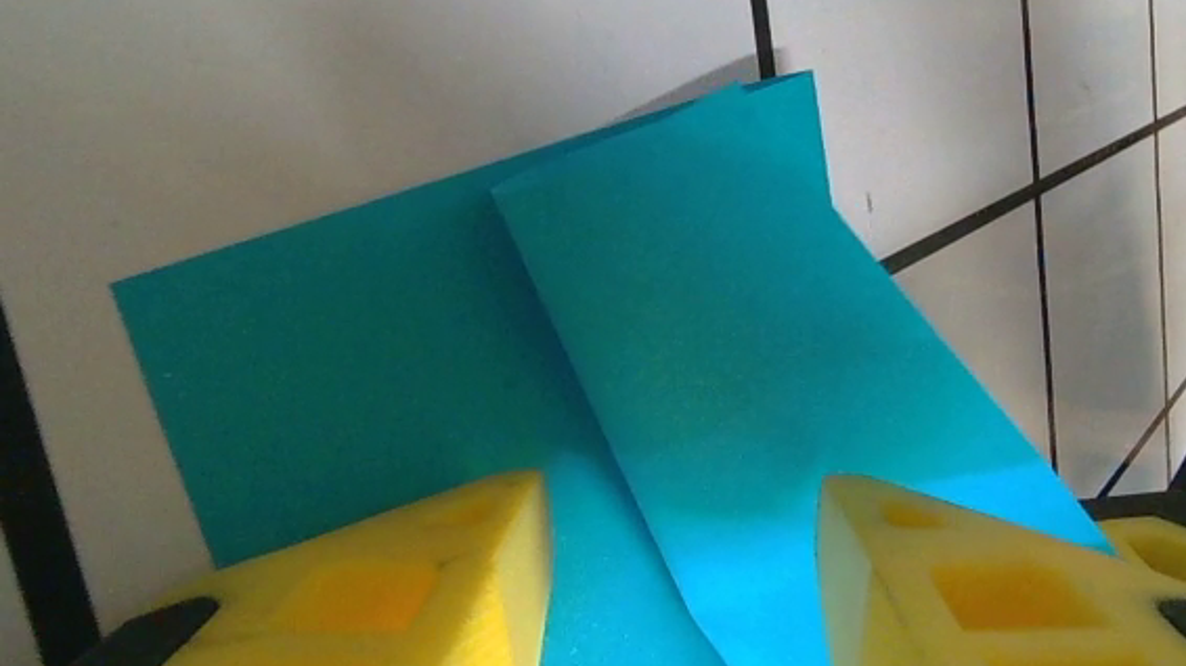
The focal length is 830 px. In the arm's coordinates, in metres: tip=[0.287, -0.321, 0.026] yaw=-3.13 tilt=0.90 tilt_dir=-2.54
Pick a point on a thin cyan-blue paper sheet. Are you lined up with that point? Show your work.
Thin cyan-blue paper sheet: at (357, 363)
Spot straight below the gripper: (584, 480)
Gap right in the picture ≈ -0.029 m
Gap up in the picture ≈ 0.019 m
Picture right, in the arm's axes = (cos(yaw), sin(yaw)) = (cos(-3.13), sin(-3.13)) = (-1.000, -0.012)
Picture up, in the arm's axes = (-sin(yaw), cos(yaw)) = (0.012, -1.000)
Move = gap right × picture right + gap up × picture up = -0.029 × (-1.000, -0.012) + 0.019 × (0.012, -1.000) = (0.029, -0.019) m
New position = tip + move = (0.287, -0.321) + (0.029, -0.019) = (0.316, -0.340) m
Distance to move = √(0.029² + (-0.019)²) = 0.035 m
Lined up (within 0.02 m)? 0.035 ≥ 0.02, so no
